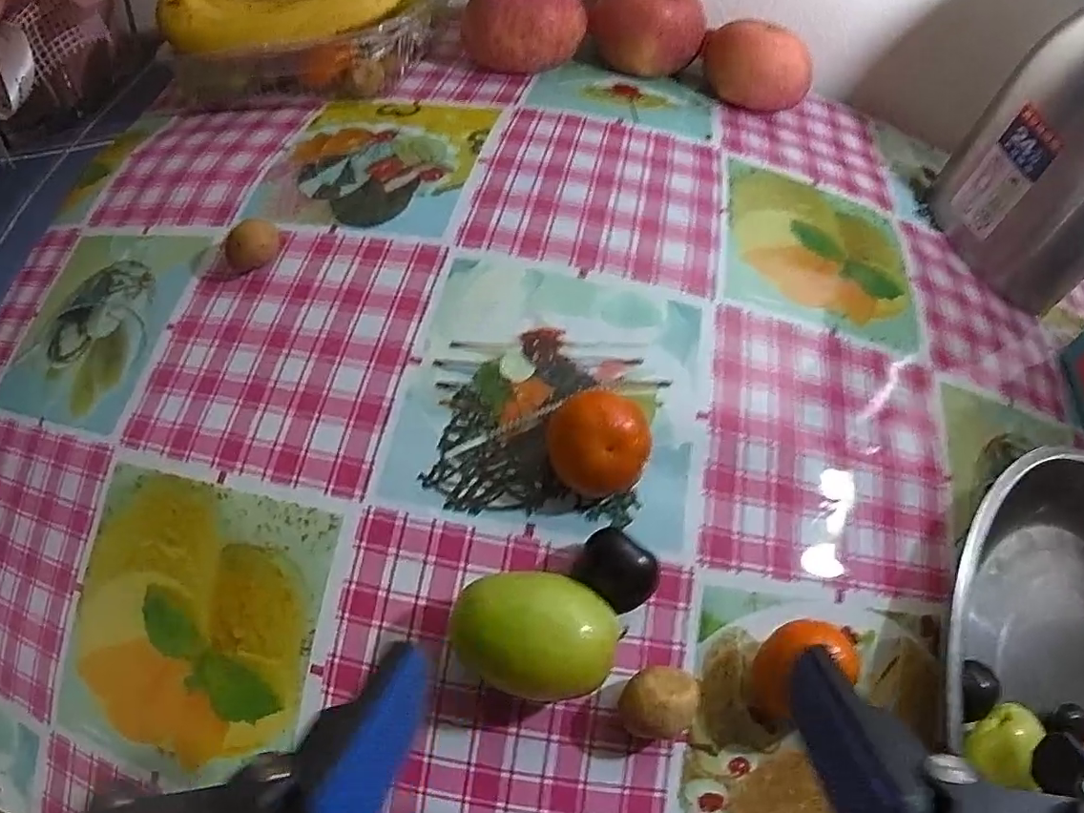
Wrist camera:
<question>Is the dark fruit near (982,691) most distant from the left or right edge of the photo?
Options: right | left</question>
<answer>left</answer>
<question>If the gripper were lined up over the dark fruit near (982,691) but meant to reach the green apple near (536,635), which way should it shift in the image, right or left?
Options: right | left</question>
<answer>left</answer>
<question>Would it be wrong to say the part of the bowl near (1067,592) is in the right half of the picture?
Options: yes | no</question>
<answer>no</answer>
